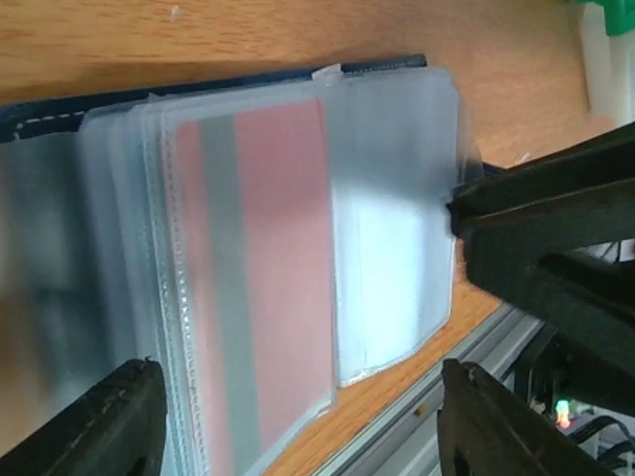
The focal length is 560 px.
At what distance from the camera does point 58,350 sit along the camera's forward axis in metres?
0.099

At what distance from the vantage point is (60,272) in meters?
0.096

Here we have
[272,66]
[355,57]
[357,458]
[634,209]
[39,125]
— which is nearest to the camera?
[39,125]

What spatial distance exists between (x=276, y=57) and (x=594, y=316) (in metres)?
0.098

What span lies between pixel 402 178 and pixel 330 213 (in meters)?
0.034

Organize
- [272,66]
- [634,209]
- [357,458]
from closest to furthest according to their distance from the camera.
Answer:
[634,209] → [272,66] → [357,458]

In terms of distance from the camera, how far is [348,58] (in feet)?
0.560

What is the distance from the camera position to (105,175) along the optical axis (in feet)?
0.313

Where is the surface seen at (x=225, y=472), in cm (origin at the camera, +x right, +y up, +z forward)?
(-2.1, -5.3, 13.0)

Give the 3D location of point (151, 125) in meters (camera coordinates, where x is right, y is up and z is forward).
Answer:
(-0.030, 0.020, 0.099)

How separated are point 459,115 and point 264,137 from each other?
0.092 m

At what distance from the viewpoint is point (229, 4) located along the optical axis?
0.418 feet

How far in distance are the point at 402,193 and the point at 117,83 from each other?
97mm

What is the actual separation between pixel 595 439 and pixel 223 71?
0.440 m

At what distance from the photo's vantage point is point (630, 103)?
41.3 cm

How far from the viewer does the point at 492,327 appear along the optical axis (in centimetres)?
33.6

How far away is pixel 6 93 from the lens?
0.297 ft

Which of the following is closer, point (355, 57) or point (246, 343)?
point (246, 343)

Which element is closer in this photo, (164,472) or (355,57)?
(164,472)

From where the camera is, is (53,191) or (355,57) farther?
(355,57)

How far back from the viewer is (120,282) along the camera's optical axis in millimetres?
101

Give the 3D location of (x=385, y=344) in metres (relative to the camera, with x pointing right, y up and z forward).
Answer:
(0.022, -0.034, 0.185)

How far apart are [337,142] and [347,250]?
3.2cm
